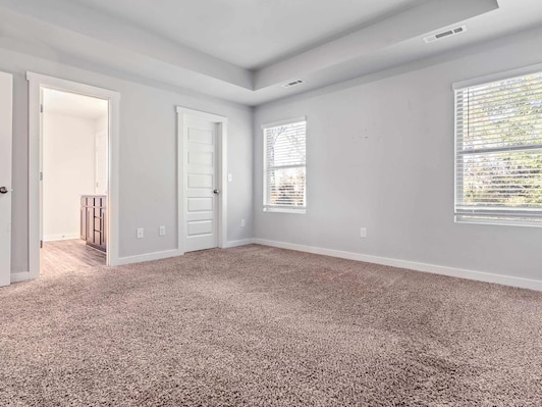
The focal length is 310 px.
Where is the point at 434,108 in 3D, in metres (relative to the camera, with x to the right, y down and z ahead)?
(1.84, -1.07, 3.64)

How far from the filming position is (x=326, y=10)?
3078 mm

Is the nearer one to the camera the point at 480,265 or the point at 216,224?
the point at 480,265

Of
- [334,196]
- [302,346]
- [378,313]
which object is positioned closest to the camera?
[302,346]

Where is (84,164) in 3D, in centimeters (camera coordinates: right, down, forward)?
(-400, -83, 645)

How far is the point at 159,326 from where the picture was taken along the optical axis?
82.2 inches

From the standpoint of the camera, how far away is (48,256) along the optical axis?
4.45 meters

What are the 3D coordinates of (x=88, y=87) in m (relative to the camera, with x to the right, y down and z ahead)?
(-2.14, -1.35, 3.51)

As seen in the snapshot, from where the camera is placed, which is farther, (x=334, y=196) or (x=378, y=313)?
(x=334, y=196)

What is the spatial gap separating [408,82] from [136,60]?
321 cm

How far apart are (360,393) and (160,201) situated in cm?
355

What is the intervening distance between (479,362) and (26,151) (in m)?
4.10

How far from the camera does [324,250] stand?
4.67 m

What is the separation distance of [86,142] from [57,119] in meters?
0.66

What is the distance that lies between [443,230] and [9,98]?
15.5 feet

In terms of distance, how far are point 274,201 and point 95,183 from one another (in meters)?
4.07

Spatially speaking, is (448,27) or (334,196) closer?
(448,27)

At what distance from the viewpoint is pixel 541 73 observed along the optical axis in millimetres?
3060

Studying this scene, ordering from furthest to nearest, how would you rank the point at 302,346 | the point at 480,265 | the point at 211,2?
the point at 480,265, the point at 211,2, the point at 302,346

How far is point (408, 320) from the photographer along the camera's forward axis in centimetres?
231

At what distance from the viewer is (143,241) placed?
4.10 m

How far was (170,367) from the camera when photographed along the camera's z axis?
1605 mm

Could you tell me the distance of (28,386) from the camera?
1.42m
